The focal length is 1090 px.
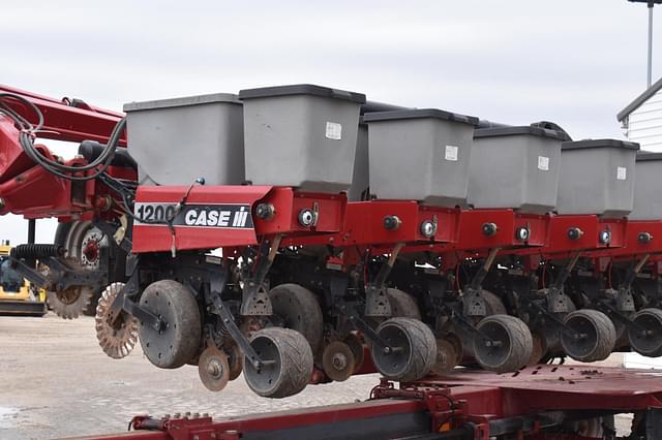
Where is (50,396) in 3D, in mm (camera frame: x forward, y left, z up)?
(12633, 3246, -2038)

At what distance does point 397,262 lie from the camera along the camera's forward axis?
8.05m

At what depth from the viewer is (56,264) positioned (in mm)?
6812

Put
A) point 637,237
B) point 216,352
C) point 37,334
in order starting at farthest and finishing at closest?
point 37,334 > point 637,237 > point 216,352

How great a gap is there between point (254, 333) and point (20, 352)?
12.8 meters

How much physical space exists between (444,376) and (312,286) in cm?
157

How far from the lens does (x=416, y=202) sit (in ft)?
22.2

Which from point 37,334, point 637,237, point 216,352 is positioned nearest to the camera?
point 216,352

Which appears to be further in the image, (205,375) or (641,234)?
(641,234)

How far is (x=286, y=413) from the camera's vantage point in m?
5.96

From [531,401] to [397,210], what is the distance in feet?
5.98

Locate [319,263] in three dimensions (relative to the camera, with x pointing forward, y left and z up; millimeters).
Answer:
(7172, 78, -288)

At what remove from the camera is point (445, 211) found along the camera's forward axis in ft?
23.1

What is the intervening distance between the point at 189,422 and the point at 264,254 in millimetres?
1109

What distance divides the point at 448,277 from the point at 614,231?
1631mm

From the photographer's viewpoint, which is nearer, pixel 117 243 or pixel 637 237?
pixel 117 243

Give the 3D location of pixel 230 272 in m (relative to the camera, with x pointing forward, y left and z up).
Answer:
(6.32, 0.58, -0.30)

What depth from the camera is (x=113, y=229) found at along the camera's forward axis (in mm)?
6703

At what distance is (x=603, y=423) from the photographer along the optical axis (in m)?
8.66

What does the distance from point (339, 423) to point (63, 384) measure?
8.31 metres

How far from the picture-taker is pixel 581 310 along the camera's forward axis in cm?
869

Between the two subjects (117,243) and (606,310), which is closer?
(117,243)

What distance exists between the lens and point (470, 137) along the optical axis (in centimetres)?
711
